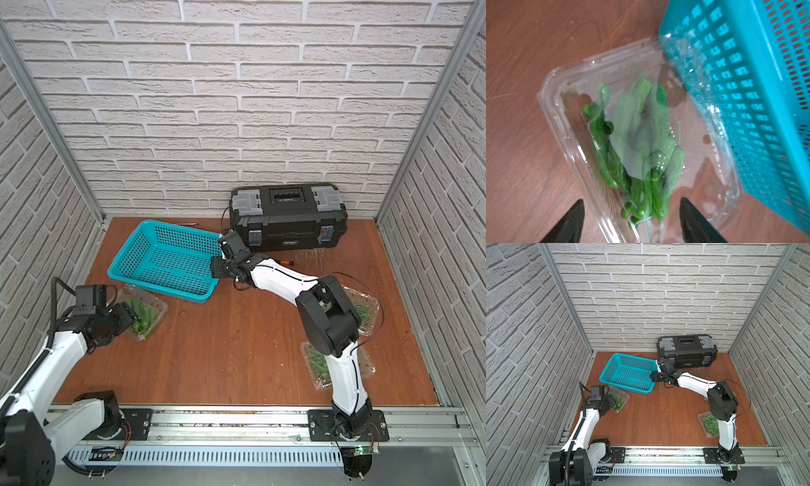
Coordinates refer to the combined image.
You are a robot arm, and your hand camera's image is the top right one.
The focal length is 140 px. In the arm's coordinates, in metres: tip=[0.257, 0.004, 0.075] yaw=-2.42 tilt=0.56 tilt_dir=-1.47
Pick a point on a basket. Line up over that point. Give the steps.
Basket: at (757, 105)
Going straight down, the gripper lands at: (615, 169)
Gap right in the image: about 0.103 m
Gap up in the image: about 0.064 m
Image right, in the arm's axes = (cos(yaw), sin(yaw)) = (cos(-2.42), sin(-2.42)) = (-0.751, -0.661)
Image up, in the arm's axes = (-sin(yaw), cos(yaw)) = (0.661, -0.751)
Move = gap right * image right + gap up * image up = 0.103 * (-0.751, -0.661) + 0.064 * (0.661, -0.751) = (-0.035, -0.116) m
New position = tip + move = (0.257, 0.004) + (-0.035, -0.116) = (0.222, -0.112) m
Length of the move = sqrt((-0.035)^2 + (-0.116)^2) = 0.121 m
Lined up to begin with (within 0.02 m)? 0.121 >= 0.02, so no
